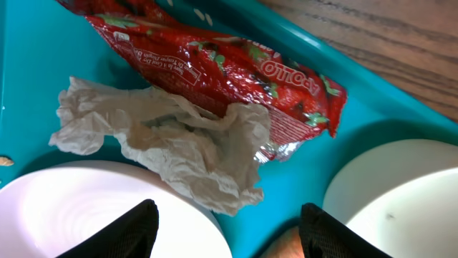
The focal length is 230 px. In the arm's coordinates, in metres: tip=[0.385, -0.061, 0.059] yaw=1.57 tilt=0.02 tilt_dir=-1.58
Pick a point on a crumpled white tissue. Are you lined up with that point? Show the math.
Crumpled white tissue: at (179, 140)
Spot straight below the gripper: (228, 188)
Error right in the image ≈ -0.023 m
Error up in the image ≈ 0.022 m
Image right, in the arm's axes = (cos(yaw), sin(yaw)) = (cos(1.57), sin(1.57)) = (0.001, 1.000)
Image up, in the arm's axes = (-sin(yaw), cos(yaw)) = (-1.000, 0.001)
Move = error right · image right + error up · image up = -0.023 · (0.001, 1.000) + 0.022 · (-1.000, 0.001) = (-0.022, -0.023) m
Target = tip + move = (0.385, -0.061) + (-0.022, -0.023) = (0.363, -0.084) m
Distance to move = √((-0.022)² + (-0.023)²) = 0.032 m
Lined up (within 0.02 m)? 0.032 ≥ 0.02, so no
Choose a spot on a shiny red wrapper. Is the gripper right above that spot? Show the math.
Shiny red wrapper: at (215, 65)
Spot straight below the gripper: (228, 188)
Error right in the image ≈ -0.007 m
Error up in the image ≈ 0.053 m
Image right, in the arm's axes = (cos(yaw), sin(yaw)) = (cos(1.57), sin(1.57)) = (0.001, 1.000)
Image up, in the arm's axes = (-sin(yaw), cos(yaw)) = (-1.000, 0.001)
Move = error right · image right + error up · image up = -0.007 · (0.001, 1.000) + 0.053 · (-1.000, 0.001) = (-0.053, -0.007) m
Target = tip + move = (0.385, -0.061) + (-0.053, -0.007) = (0.332, -0.068) m
Distance to move = √((-0.053)² + (-0.007)²) = 0.053 m
Lined up (within 0.02 m)? 0.053 ≥ 0.02, so no
